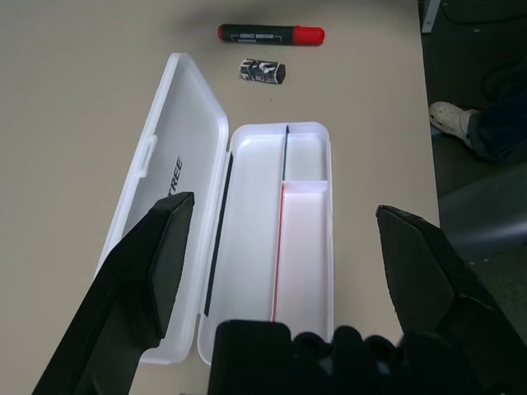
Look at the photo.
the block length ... 4.8 cm
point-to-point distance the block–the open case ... 19.1 cm
